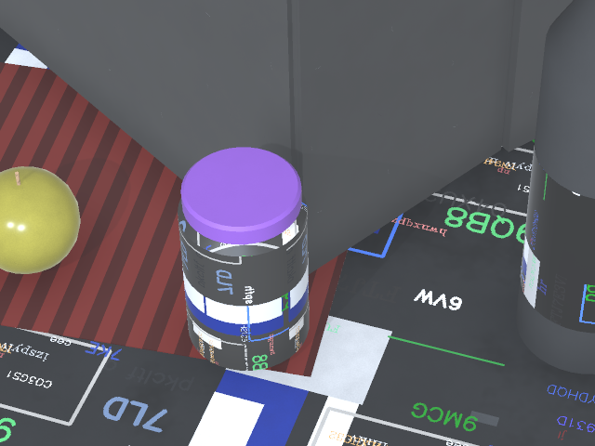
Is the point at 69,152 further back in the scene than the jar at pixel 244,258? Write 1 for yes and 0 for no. 1
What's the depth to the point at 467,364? 1.140 m.
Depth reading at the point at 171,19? 1.155 m.
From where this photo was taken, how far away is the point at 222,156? 1.088 m.
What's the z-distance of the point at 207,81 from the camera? 1.158 m.
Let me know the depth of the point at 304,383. 1.132 m.
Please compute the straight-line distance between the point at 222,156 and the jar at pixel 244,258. 0.070 m.
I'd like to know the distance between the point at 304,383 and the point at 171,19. 0.249 m.
